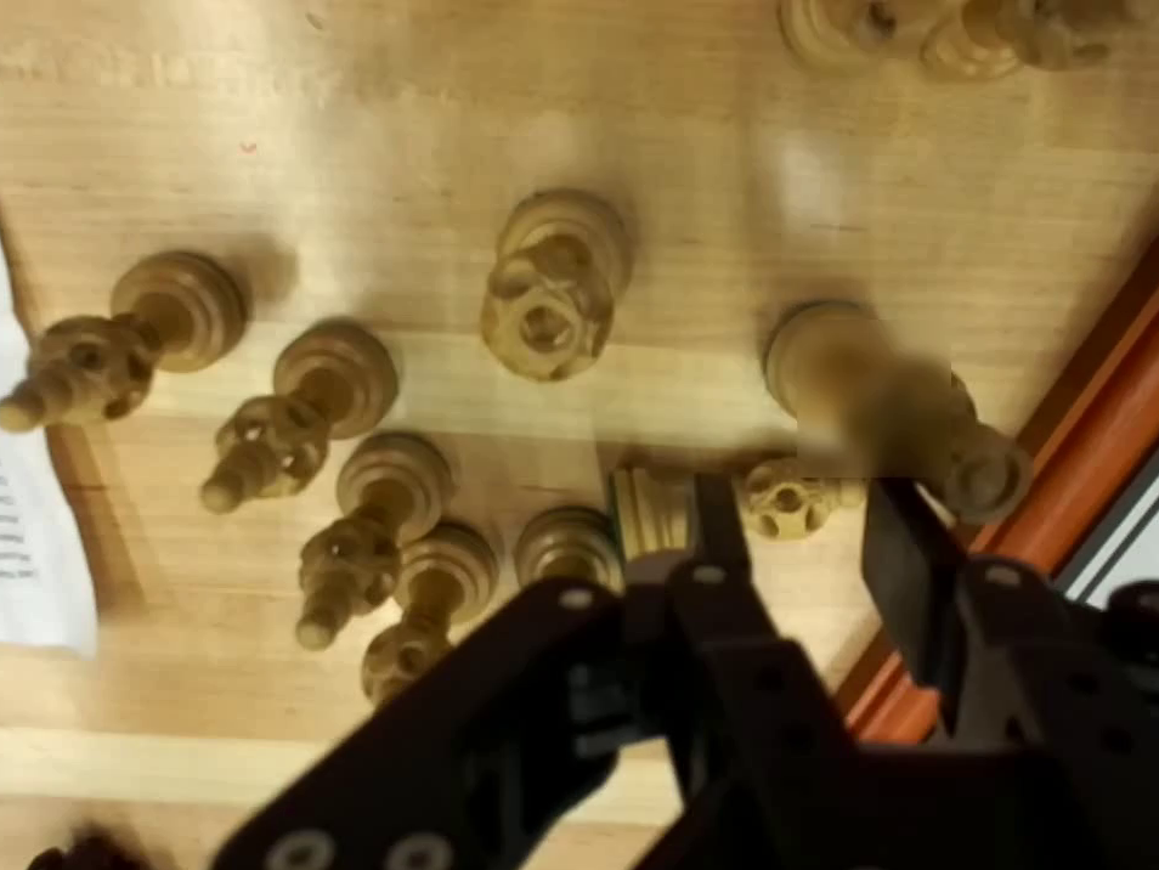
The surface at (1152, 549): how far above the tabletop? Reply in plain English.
Measured up from the tabletop, the surface at (1152, 549) is at 20 mm.

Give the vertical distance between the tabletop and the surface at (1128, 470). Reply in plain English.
The surface at (1128, 470) is 19 mm above the tabletop.

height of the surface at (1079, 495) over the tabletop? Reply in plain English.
Measured up from the tabletop, the surface at (1079, 495) is at 20 mm.

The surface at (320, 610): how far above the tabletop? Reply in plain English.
Relative to the tabletop, the height of the surface at (320, 610) is 62 mm.

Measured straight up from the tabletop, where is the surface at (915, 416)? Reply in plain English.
Relative to the tabletop, the height of the surface at (915, 416) is 59 mm.

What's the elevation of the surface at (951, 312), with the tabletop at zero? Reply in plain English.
The surface at (951, 312) is 0 mm above the tabletop.

